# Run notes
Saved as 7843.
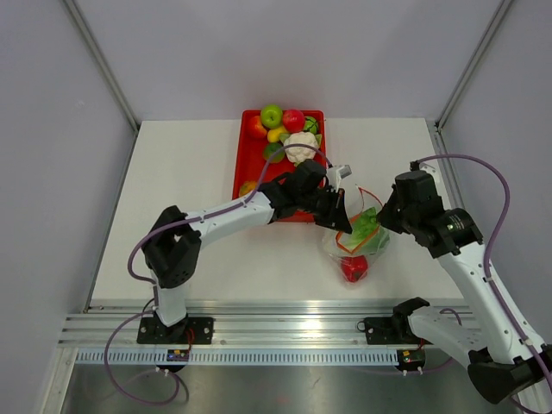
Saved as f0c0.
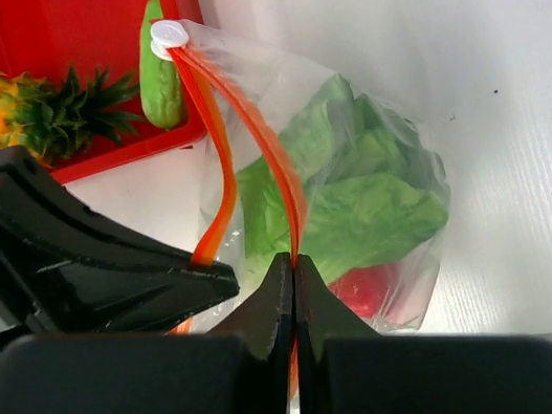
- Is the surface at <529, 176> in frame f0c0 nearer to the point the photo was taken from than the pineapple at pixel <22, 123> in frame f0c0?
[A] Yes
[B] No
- A
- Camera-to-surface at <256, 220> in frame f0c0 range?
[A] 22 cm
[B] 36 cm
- A
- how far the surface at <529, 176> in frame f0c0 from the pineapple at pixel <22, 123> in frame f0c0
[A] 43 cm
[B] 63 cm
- A
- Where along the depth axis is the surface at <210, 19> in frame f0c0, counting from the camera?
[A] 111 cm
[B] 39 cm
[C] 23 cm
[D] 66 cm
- B
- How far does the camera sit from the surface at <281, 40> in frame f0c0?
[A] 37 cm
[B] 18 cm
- A
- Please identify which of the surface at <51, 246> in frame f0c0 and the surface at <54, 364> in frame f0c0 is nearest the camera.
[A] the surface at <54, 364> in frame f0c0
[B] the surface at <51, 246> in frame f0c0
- A
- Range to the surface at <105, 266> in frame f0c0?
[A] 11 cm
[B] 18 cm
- B
